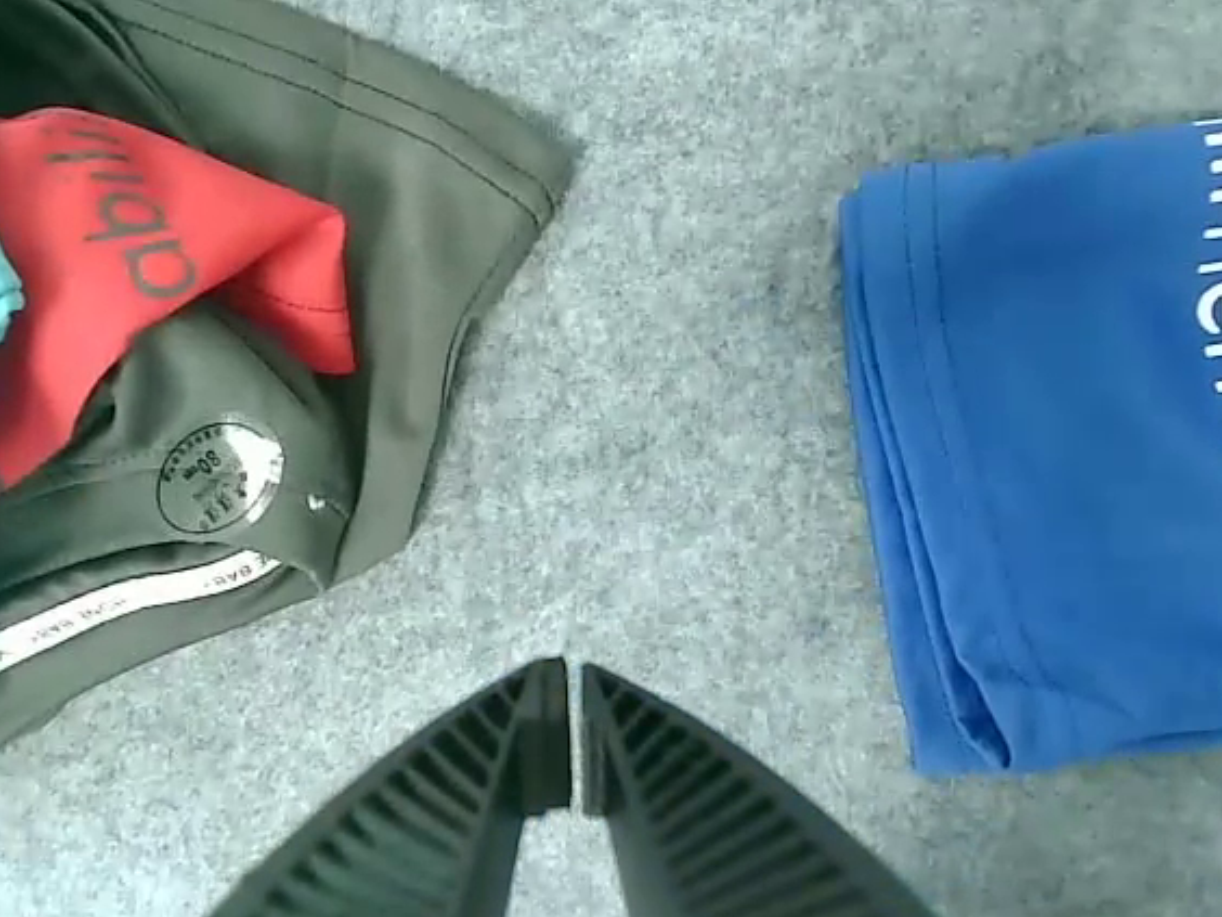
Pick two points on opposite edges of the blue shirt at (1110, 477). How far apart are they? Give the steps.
Actual size ≈ 13.8 cm
Endpoints: (1073, 141), (1141, 750)
Apparent size = √((1141 − 1073)² + (750 − 141)²) = 613 px
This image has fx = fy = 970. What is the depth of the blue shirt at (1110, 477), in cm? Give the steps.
Distance from the camera = focal length × actual size ÷ apparent size = 970 × 13.8 ÷ 613 = 21.8 cm
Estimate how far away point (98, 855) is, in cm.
27.2
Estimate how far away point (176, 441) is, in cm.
21.8
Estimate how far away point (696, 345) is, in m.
0.245
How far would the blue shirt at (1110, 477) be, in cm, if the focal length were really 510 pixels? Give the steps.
Distance from the camera = focal length × actual size ÷ apparent size = 510 × 13.8 ÷ 613 = 11.5 cm
